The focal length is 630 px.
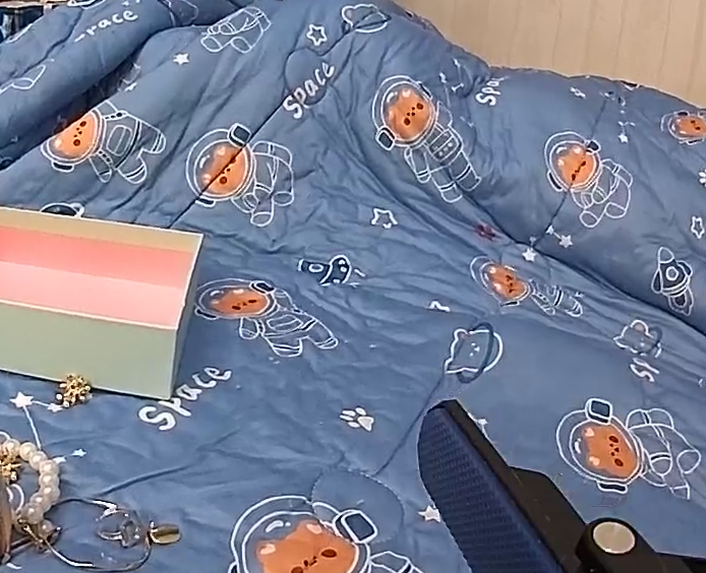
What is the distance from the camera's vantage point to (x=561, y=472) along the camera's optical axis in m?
0.364

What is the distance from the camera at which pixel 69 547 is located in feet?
0.769

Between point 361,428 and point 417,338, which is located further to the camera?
point 417,338

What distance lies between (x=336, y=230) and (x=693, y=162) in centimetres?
41.9

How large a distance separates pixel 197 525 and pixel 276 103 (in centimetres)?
42.3

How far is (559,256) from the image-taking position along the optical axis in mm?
625

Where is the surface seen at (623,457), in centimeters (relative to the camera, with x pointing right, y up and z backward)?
(18.7, -11.4, -38.3)

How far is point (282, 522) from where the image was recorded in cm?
29.0

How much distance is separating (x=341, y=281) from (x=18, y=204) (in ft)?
1.002

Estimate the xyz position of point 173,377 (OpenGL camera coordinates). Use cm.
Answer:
(-10.1, -5.3, -34.4)

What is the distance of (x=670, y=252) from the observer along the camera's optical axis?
58.1cm

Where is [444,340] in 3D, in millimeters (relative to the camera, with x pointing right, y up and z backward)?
(70, -41, -470)

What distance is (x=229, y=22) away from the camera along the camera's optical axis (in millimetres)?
572

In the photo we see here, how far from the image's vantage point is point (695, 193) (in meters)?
0.602

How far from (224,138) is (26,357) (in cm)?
31.1

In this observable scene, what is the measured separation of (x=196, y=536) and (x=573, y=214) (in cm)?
48.6

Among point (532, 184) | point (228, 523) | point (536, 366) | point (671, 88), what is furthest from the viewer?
point (671, 88)

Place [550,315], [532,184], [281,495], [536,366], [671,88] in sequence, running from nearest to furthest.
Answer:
1. [281,495]
2. [536,366]
3. [550,315]
4. [532,184]
5. [671,88]

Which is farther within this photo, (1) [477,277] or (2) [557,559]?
(1) [477,277]

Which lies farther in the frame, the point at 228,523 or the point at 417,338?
the point at 417,338

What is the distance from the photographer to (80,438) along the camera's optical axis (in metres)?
0.298

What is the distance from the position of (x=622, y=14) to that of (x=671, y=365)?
41.73 inches

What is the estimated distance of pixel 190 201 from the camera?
56.3 cm
